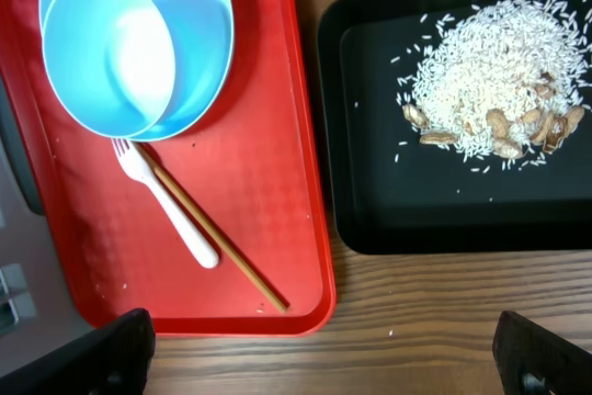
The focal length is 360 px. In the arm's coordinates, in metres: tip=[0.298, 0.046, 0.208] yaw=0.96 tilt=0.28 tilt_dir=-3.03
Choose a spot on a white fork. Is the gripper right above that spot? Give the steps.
White fork: pixel (135, 166)
Where the gripper would land: (372, 183)
Gap right in the image ≈ -0.220 m
Gap up in the image ≈ 0.009 m
Image right, in the arm's axes = (cos(yaw), sin(yaw)) = (cos(0.96), sin(0.96)) = (0.574, 0.819)
Image up, in the arm's axes = (-sin(yaw), cos(yaw)) = (-0.819, 0.574)
Move = gap right × image right + gap up × image up = -0.220 × (0.574, 0.819) + 0.009 × (-0.819, 0.574) = (-0.134, -0.175) m
New position = tip + move = (0.298, 0.046) + (-0.134, -0.175) = (0.164, -0.129) m
Distance to move = √((-0.134)² + (-0.175)²) = 0.220 m
Lined up (within 0.02 m)? 0.220 ≥ 0.02, so no
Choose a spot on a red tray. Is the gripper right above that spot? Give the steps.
Red tray: pixel (240, 160)
Where the gripper would land: (372, 183)
Gap right in the image ≈ -0.119 m
Gap up in the image ≈ 0.016 m
Image right, in the arm's axes = (cos(yaw), sin(yaw)) = (cos(0.96), sin(0.96)) = (0.574, 0.819)
Image up, in the arm's axes = (-sin(yaw), cos(yaw)) = (-0.819, 0.574)
Move = gap right × image right + gap up × image up = -0.119 × (0.574, 0.819) + 0.016 × (-0.819, 0.574) = (-0.081, -0.088) m
New position = tip + move = (0.298, 0.046) + (-0.081, -0.088) = (0.217, -0.042) m
Distance to move = √((-0.081)² + (-0.088)²) = 0.120 m
Lined up (within 0.02 m)? 0.120 ≥ 0.02, so no
